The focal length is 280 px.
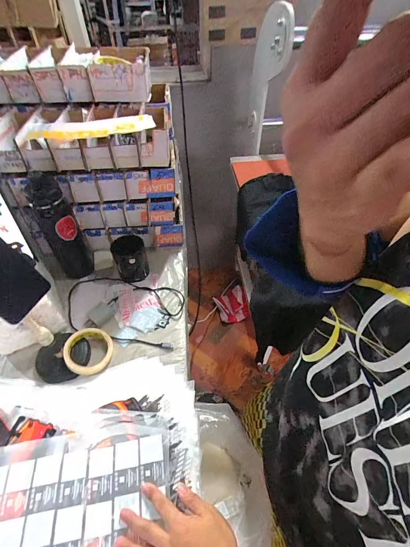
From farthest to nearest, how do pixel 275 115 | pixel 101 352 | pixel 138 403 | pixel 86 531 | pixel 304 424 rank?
pixel 275 115
pixel 101 352
pixel 138 403
pixel 86 531
pixel 304 424

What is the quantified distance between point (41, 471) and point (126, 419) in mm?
143

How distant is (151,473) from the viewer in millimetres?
448

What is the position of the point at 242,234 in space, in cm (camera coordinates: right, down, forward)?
(10.9, -11.5, 81.5)

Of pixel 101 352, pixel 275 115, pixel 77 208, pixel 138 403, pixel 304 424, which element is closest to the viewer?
pixel 304 424

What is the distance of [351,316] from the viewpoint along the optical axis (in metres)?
0.273

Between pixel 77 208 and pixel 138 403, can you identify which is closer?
pixel 138 403

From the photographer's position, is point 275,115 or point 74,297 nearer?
point 74,297

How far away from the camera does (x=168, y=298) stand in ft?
2.312

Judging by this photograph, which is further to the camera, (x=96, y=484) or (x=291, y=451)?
(x=96, y=484)

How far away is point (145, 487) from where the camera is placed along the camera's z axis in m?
0.433

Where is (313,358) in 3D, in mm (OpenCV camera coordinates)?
(128, 100, 329)

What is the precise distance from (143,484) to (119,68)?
2.743 feet

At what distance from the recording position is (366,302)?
255 millimetres

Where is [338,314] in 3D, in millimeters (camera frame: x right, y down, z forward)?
(140, 43, 292)

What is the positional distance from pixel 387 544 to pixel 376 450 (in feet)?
0.229

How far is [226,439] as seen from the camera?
865 millimetres

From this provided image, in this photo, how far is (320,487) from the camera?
0.927 feet

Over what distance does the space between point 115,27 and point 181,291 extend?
93.7cm

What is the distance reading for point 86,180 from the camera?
25.09 inches

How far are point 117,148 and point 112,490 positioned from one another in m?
0.627

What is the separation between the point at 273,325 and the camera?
60.6 cm

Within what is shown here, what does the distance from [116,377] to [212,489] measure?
1.561 feet
